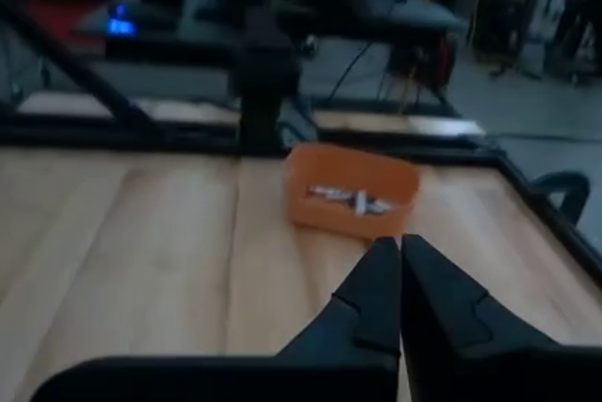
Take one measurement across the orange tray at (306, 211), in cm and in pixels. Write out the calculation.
Physical size ≈ 10.4 cm
Edges: (339, 234), (358, 150)
Size in pixels = √((358 - 339)² + (234 - 150)²) = 86 px
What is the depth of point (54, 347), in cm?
35.6
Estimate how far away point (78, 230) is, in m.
0.47
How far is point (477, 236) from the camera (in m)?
0.56
